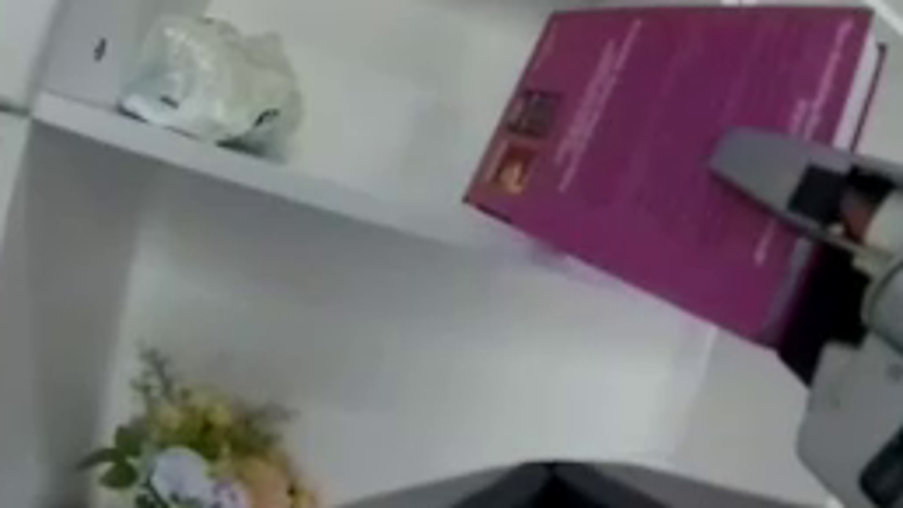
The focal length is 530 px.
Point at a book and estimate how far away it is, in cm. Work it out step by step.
Position in the image: (600, 152)
Opposite edges: (616, 278), (732, 8)
Apparent size = √((732 − 616)² + (278 − 8)²) = 294 px
Actual size ≈ 15.7 cm
Depth = focal length × actual size / apparent size = 530 × 15.7 / 294 = 28.3 cm
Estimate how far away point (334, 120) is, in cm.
49.9
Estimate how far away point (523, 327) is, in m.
0.59
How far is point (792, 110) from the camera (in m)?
0.22
